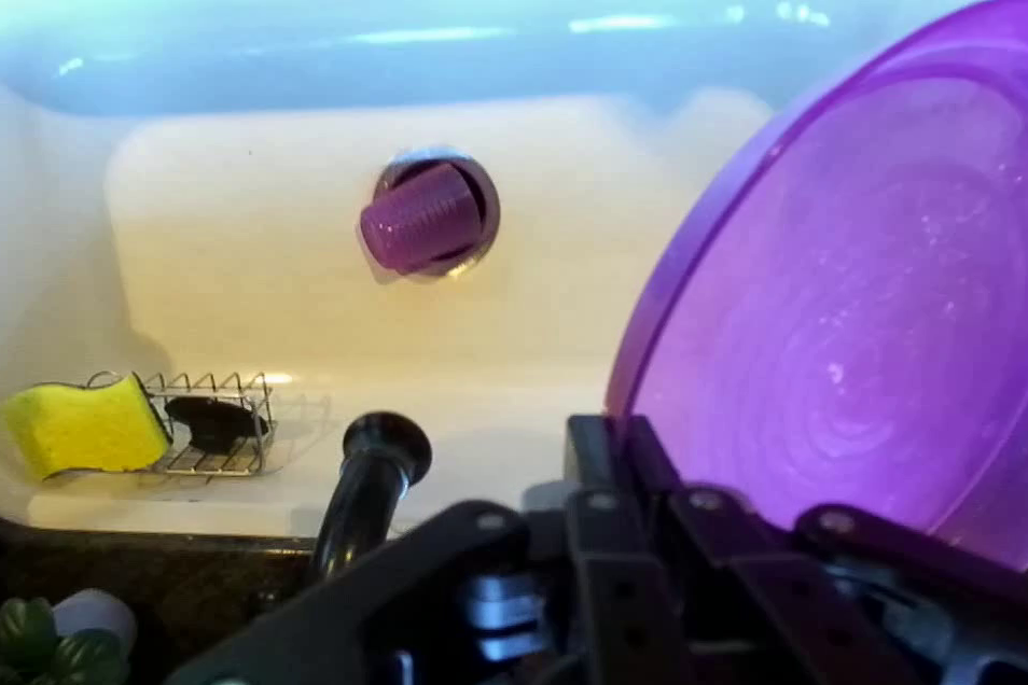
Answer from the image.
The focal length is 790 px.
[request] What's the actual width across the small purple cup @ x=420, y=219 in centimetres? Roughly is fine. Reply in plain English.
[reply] Roughly 7 centimetres.
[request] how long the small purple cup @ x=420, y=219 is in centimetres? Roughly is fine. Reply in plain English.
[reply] Probably 10 centimetres.
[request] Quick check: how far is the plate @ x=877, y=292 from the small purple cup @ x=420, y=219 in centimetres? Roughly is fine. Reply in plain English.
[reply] Roughly 51 centimetres.
